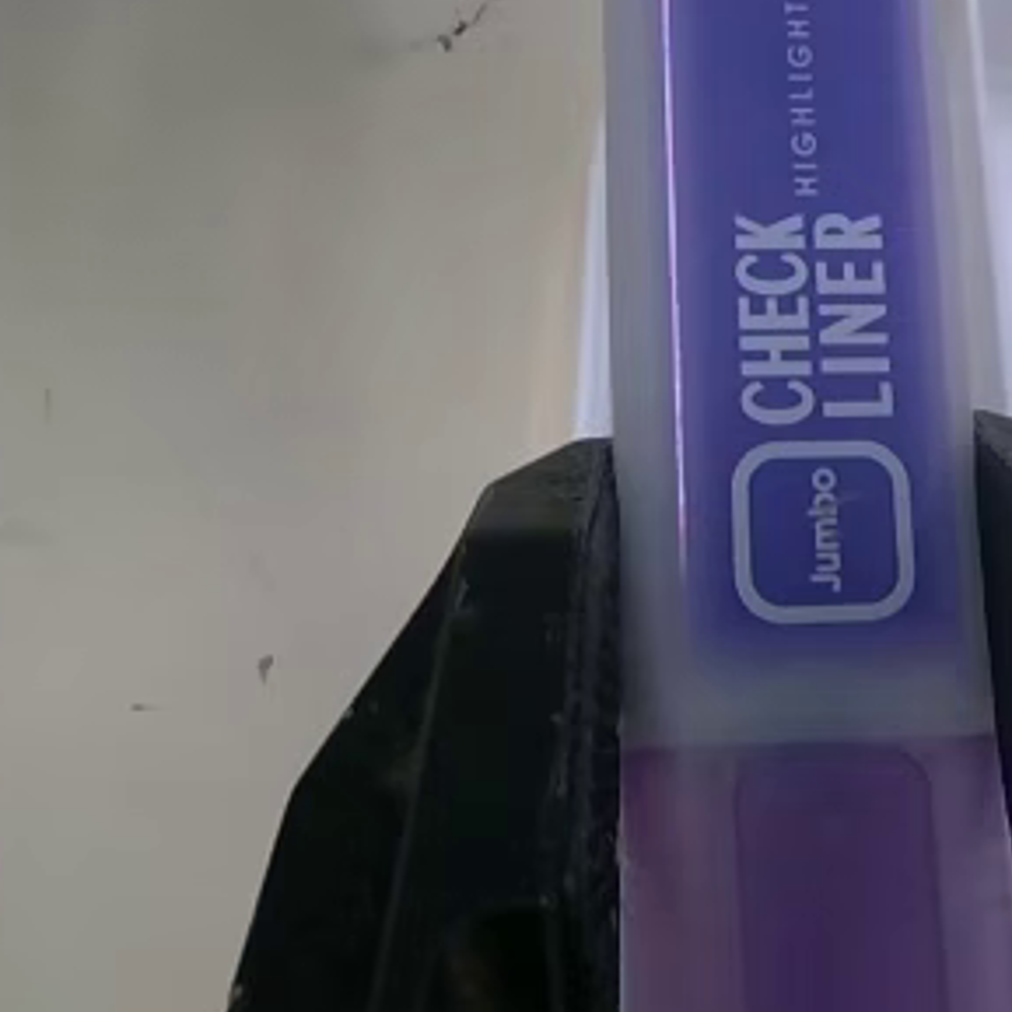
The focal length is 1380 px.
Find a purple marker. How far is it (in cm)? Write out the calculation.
Location: (821, 1006)
Edge pixels: (619, 434), (969, 428)
Size in pixels = sqrt((969 - 619)^2 + (434 - 428)^2) = 350 px
True size ≈ 2.3 cm
Distance = focal length * true size / size in pixels = 1380 * 2.3 / 350 = 9.1 cm
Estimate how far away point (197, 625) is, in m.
0.139
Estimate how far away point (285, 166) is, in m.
0.161
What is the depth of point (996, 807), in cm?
8.9
